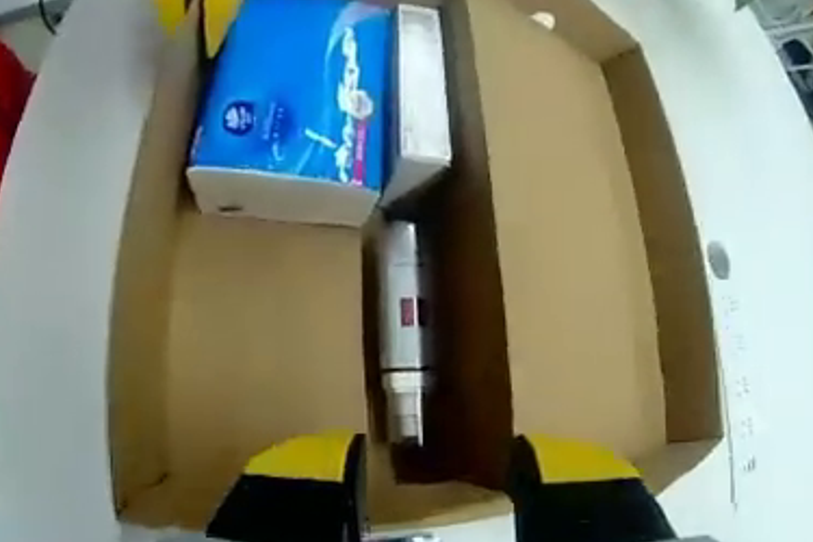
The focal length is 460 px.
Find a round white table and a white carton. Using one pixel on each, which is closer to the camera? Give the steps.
Round white table: pixel (63, 204), depth: about 21.6 cm
White carton: pixel (417, 100), depth: about 24.4 cm
Compare the depths: 21.6 < 24.4
Closer to the camera: round white table
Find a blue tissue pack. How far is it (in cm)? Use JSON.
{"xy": [295, 107], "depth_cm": 22.3}
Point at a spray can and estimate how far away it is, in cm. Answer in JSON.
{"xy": [402, 311], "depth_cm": 23.5}
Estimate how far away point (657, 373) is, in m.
0.259
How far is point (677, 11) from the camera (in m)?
0.594
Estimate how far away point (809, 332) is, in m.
0.441
